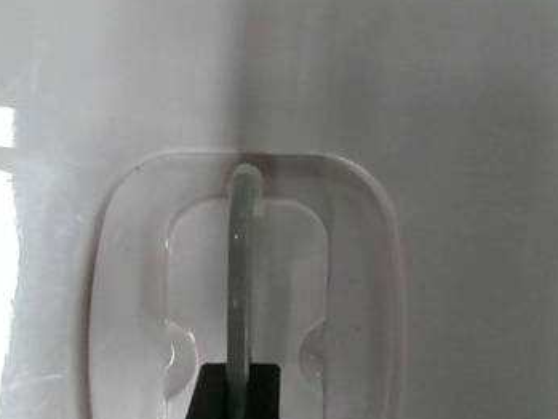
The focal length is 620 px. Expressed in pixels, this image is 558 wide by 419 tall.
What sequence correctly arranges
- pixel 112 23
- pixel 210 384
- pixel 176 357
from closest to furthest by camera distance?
pixel 210 384, pixel 112 23, pixel 176 357

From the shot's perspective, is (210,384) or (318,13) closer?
(210,384)

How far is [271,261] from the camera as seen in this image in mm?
195

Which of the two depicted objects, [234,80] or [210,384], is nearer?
[210,384]

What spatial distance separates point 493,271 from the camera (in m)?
0.194

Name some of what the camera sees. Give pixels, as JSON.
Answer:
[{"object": "thin clear handle", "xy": [242, 258]}]

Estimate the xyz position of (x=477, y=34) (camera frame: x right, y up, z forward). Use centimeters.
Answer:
(5.9, 5.2, 18.1)

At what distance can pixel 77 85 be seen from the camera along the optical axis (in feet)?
0.576

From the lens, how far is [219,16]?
0.176 meters

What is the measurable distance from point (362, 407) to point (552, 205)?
8.6 centimetres

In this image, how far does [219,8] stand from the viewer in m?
0.176

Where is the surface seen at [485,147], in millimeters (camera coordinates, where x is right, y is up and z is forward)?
(63, 19, 188)

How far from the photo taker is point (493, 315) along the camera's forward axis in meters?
0.196

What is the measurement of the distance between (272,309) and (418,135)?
7.1 centimetres

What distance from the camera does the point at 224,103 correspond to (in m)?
0.183

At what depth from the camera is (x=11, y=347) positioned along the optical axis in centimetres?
18.4

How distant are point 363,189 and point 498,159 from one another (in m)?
0.042

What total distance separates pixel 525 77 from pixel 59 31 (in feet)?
0.445
